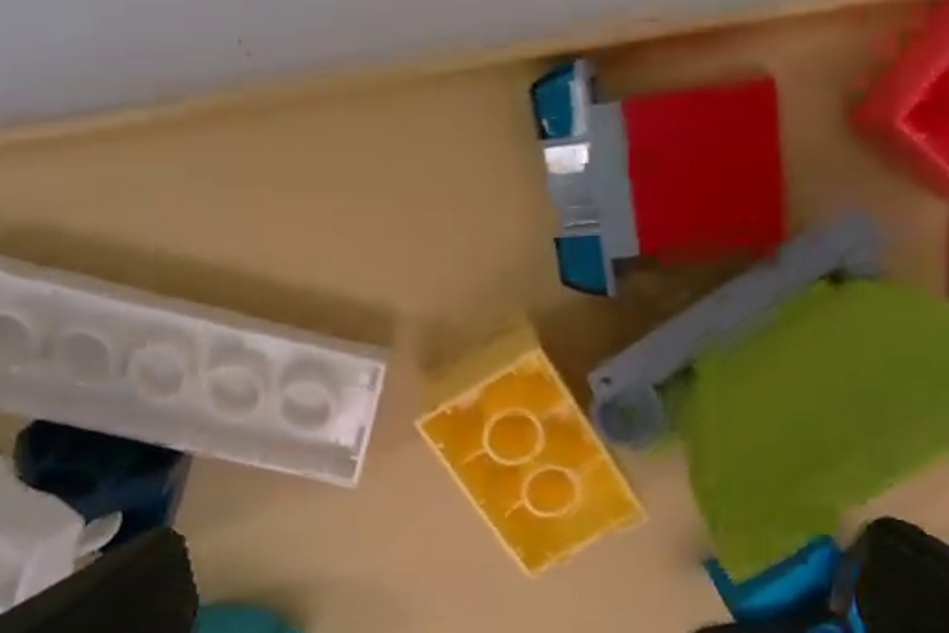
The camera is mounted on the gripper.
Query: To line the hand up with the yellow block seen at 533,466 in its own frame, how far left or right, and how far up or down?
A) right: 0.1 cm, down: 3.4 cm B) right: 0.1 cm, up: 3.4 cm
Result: A) right: 0.1 cm, down: 3.4 cm
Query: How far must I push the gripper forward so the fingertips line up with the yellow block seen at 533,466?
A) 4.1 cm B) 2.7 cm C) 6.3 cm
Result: C) 6.3 cm
